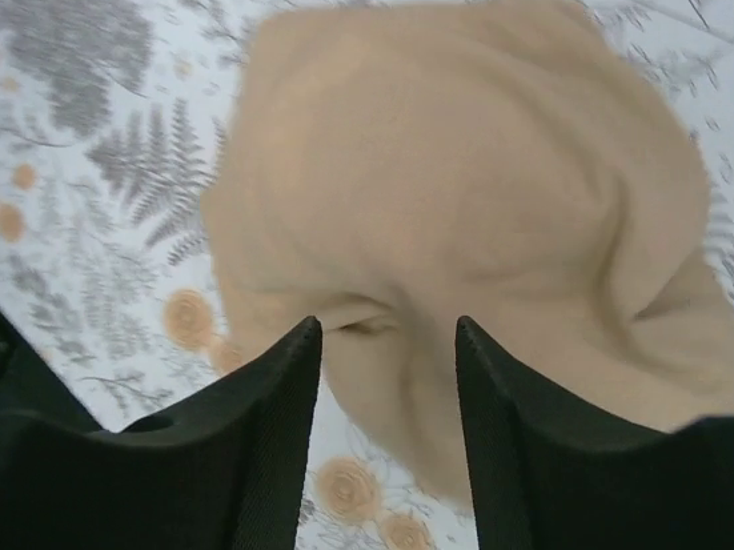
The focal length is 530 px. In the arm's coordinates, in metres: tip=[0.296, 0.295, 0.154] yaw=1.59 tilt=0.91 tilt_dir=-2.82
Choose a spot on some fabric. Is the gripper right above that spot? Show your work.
Fabric: pixel (434, 161)
Where the gripper would land: (453, 303)
Gap right in the image: about -0.008 m
Gap up in the image: about 0.059 m
Image right, in the arm's axes = (cos(yaw), sin(yaw)) = (cos(1.59), sin(1.59)) = (-0.019, 1.000)
Image up, in the arm's axes = (-sin(yaw), cos(yaw)) = (-1.000, -0.019)
Move = gap right * image right + gap up * image up = -0.008 * (-0.019, 1.000) + 0.059 * (-1.000, -0.019) = (-0.059, -0.009) m
Target = tip + move = (0.296, 0.295) + (-0.059, -0.009) = (0.237, 0.286) m
Distance to move = sqrt((-0.059)^2 + (-0.009)^2) = 0.060 m
Lined up (within 0.02 m)? 0.060 >= 0.02, so no
